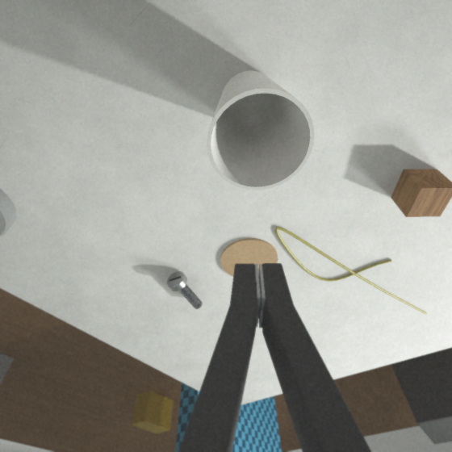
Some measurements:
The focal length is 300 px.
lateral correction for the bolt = Left.
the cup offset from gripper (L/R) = Right: 0.016 m.
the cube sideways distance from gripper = Right: 0.198 m.
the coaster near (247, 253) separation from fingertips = 0.301 m.
